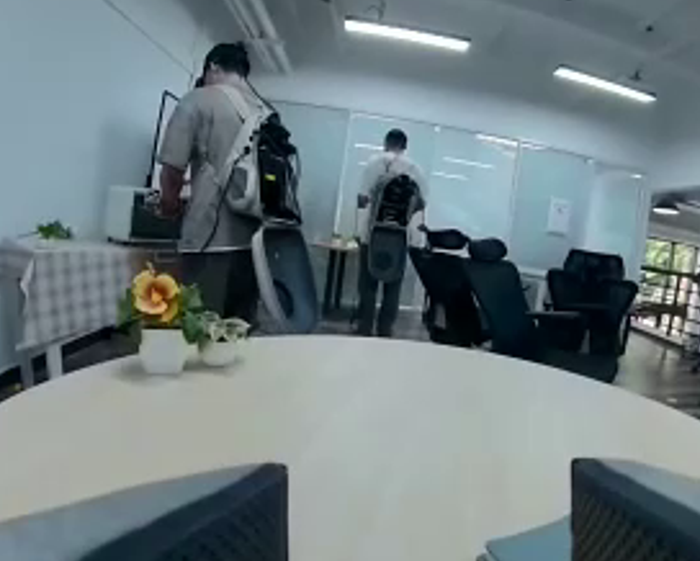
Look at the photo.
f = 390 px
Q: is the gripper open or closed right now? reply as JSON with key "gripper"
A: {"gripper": "open"}
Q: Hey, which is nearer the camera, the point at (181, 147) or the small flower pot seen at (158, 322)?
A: The small flower pot seen at (158, 322).
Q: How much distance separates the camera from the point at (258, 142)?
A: 141cm.
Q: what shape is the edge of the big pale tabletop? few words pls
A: Rounded, curved edge
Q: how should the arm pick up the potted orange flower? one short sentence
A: Grip the white pot gently from the sides, keep it upright and stay clear of the petals.
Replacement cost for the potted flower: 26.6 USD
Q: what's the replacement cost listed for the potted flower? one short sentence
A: The replacement cost is 26.6 USD.
